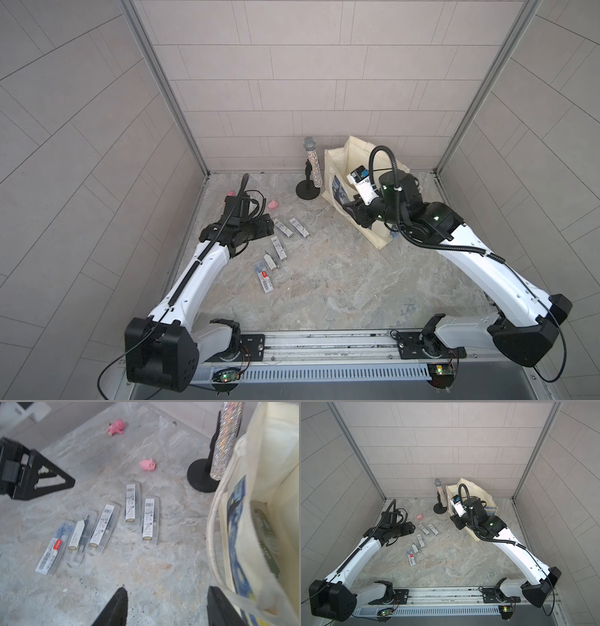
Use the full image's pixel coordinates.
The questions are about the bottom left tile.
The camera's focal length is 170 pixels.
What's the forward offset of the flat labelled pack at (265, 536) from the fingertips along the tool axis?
10.6 inches
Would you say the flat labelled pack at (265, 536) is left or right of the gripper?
right
